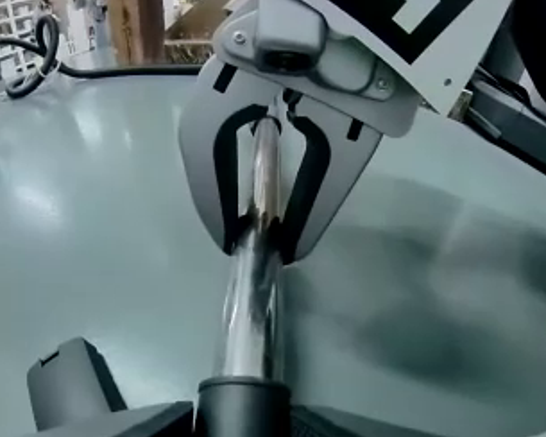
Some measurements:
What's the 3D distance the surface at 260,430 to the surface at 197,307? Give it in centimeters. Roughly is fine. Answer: Around 11 centimeters
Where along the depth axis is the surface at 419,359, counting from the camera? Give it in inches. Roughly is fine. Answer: Around 6 inches
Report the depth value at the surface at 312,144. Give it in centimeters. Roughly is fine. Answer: Around 16 centimeters
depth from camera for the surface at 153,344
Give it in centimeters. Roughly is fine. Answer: Around 15 centimeters
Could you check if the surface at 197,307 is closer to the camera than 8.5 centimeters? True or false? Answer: False
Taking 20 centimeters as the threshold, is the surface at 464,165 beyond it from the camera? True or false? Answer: True
